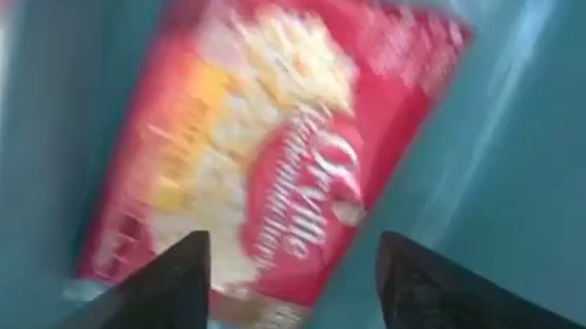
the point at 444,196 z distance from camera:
9 in
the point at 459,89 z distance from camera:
8 in
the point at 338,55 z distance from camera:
6 in
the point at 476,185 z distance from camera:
8 in
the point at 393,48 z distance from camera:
6 in
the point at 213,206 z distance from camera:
7 in
